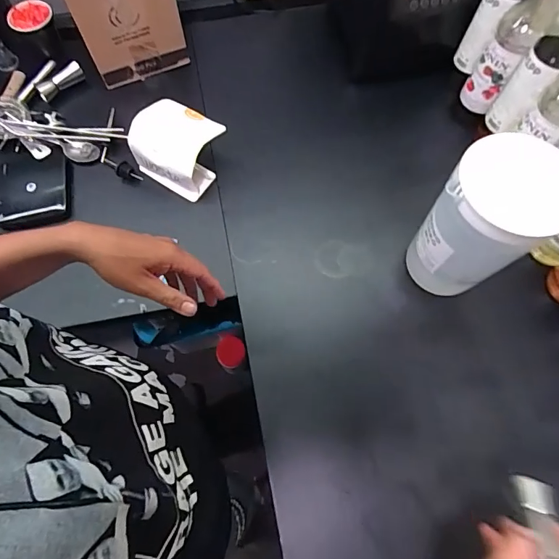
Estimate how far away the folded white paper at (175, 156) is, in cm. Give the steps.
Endpoints: (128, 131), (215, 176)
Real size ≈ 16.6 cm
Size in the image = √((215 − 128)² + (176 − 131)²) = 98 px
Focal length ≈ 430 px
Distance from the camera = focal length × real size / size in the image = 430 × 16.6 / 98 = 72.8 cm
